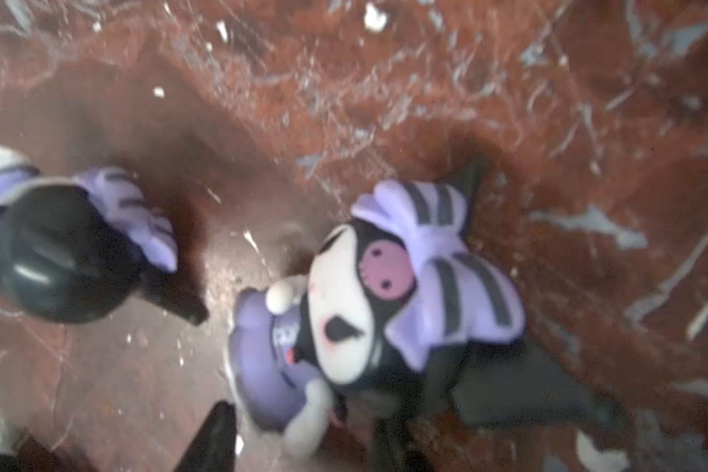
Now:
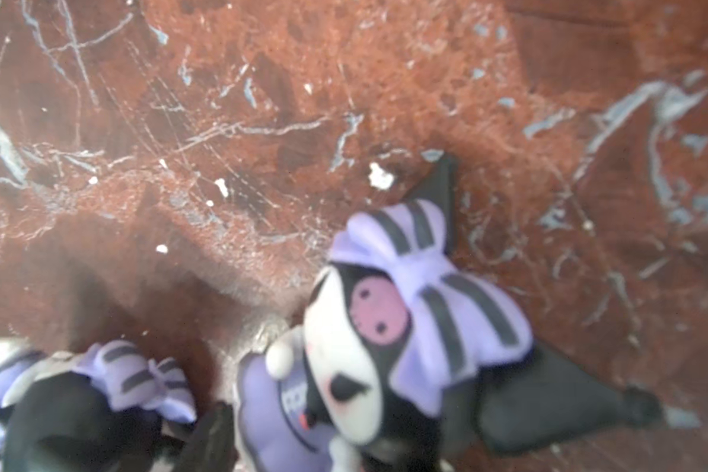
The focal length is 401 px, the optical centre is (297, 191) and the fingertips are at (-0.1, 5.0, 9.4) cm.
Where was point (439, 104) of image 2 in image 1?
out of view
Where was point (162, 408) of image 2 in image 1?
[147, 247]
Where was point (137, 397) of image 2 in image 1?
[131, 216]
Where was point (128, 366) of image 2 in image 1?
[126, 190]
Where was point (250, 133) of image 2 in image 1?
out of view
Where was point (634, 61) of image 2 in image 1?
out of view
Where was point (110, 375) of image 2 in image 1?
[109, 192]
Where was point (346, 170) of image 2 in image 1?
[343, 12]
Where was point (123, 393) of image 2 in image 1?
[119, 207]
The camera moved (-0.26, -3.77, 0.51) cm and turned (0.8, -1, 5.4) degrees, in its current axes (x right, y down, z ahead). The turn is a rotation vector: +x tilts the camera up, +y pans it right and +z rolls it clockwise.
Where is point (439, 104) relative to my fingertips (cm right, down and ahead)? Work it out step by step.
Match in image 1: out of view, so can't triangulate
Depth: about 9.1 cm
Right of the camera: about 3.2 cm
Down from the camera: about -1.8 cm
Offset = (right, down, depth) - fingertips = (3.2, -1.8, 9.1) - (-0.1, 5.0, 9.4) = (3.3, -6.8, -0.3) cm
If I closed now, would that point be between the fingertips? no
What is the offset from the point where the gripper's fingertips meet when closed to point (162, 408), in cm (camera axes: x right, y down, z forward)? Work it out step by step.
Match in image 1: (147, 247)
Lens distortion: small
Corrected for the turn = (147, 247) rotated by (-0.8, 1, -5.4) degrees = (161, 266)
Shift in y = 266 - 408 = -142 px
Pixels from centre = 266 - 191 = 75 px
Depth = (focal length * move down - pixels from centre * move ahead) / shift = (401 * (-3.77) - 75 * 0.51) / (-142) = (-1511.77 - 38.25) / (-142) = -1550.02 / (-142) = 10.9 cm
Right of the camera: about -3.7 cm
Down from the camera: about 5.5 cm
Offset = (right, down, depth) - fingertips = (-3.7, 5.5, 10.9) - (-0.1, 5.0, 9.4) = (-3.6, 0.5, 1.5) cm
If I closed now, would that point be between the fingertips? maybe
